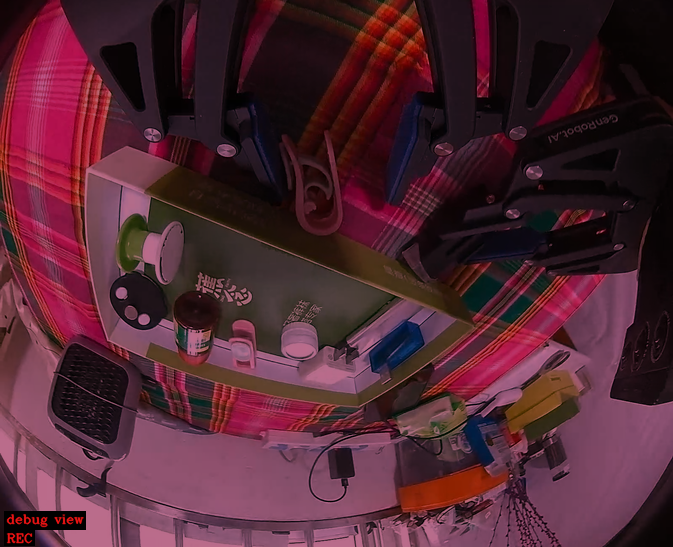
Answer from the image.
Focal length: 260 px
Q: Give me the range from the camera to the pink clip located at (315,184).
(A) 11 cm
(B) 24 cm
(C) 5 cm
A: A
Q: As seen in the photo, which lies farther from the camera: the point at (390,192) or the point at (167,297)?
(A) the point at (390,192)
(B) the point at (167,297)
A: B
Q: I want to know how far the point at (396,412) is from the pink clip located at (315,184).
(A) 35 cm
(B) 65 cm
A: A
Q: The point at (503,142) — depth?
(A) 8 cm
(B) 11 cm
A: B
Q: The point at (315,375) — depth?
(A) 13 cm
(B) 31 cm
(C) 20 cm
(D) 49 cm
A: C
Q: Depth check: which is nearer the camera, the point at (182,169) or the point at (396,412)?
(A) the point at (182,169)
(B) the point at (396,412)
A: A
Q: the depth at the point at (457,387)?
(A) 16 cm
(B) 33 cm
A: B
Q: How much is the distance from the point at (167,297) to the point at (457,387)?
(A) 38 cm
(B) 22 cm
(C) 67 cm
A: A
